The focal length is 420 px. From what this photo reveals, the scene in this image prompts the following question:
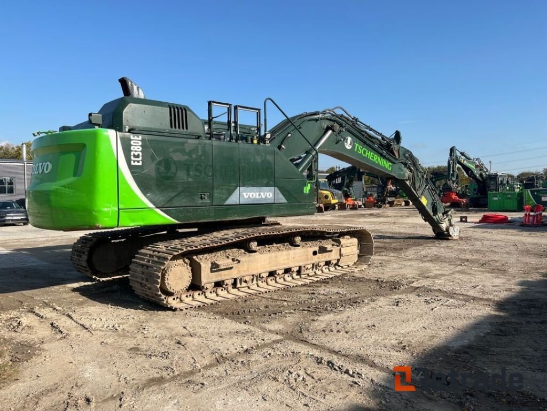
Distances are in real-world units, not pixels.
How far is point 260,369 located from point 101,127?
388cm

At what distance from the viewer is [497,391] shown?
11.4ft

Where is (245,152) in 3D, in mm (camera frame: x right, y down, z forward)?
(-436, -827, 6586)

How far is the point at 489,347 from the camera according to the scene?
4398 mm

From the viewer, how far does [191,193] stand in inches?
236

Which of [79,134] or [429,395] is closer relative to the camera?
[429,395]

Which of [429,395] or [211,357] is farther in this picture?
[211,357]

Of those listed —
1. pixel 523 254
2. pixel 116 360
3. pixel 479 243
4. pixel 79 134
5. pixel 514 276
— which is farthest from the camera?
pixel 479 243

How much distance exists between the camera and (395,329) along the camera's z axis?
194 inches

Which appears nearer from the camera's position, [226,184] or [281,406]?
[281,406]

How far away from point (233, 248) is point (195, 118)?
6.77 ft

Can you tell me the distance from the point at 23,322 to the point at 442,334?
5107 mm

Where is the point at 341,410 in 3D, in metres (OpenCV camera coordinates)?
(0.51, 1.53, 3.17)

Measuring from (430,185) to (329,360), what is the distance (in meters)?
9.77

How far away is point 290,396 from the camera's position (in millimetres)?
3396

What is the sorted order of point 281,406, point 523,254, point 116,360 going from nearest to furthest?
point 281,406
point 116,360
point 523,254

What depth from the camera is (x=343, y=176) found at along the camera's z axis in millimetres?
36000

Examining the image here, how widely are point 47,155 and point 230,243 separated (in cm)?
280

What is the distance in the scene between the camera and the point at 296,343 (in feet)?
14.9

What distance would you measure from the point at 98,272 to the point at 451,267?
693 centimetres

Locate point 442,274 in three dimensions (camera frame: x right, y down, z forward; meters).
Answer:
(3.26, 1.32, 8.16)

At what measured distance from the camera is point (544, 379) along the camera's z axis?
3660mm

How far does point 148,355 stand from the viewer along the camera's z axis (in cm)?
426
